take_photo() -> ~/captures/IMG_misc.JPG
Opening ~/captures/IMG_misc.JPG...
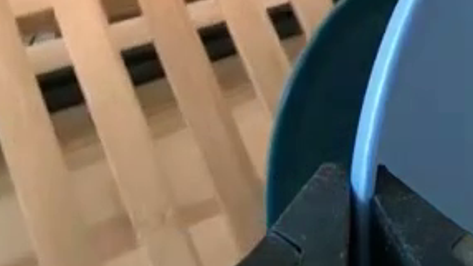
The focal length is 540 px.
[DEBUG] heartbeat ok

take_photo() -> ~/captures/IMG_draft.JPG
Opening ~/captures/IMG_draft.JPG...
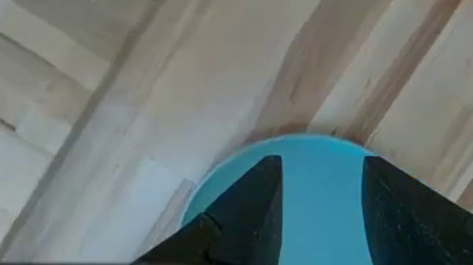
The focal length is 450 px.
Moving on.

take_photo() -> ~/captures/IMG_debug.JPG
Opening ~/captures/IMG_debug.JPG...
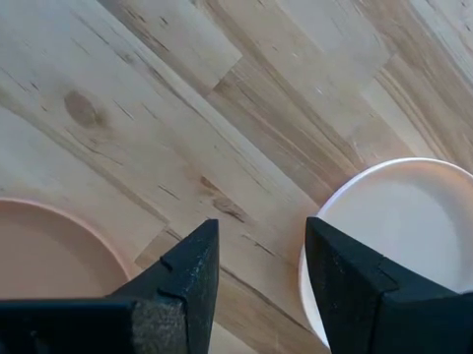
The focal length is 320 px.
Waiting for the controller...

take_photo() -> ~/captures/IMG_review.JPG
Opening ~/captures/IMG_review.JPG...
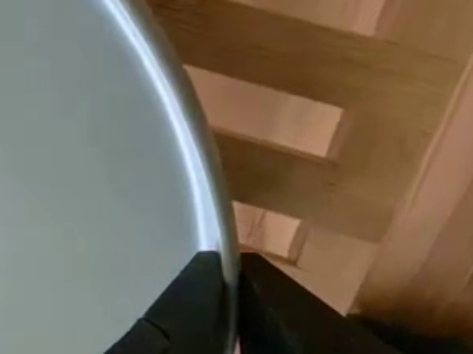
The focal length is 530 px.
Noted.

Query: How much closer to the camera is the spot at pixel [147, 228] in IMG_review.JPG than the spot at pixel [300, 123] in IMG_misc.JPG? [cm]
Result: 4.4 cm.
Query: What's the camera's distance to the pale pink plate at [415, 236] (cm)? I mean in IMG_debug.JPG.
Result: Roughly 28.5 cm.
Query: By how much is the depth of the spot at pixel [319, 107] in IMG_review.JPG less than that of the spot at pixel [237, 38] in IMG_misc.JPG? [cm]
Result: 7.9 cm.
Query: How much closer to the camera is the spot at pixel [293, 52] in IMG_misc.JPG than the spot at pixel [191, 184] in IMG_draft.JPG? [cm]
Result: 14.7 cm.
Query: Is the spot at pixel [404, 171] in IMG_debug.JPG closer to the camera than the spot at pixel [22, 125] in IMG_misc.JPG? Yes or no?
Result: No.
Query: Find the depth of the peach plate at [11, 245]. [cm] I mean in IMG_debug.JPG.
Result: Roughly 23.5 cm.
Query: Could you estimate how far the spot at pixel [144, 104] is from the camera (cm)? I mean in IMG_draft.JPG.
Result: Roughly 33.8 cm.
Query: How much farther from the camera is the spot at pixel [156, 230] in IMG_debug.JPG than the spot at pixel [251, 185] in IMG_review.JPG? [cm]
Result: 12.8 cm.
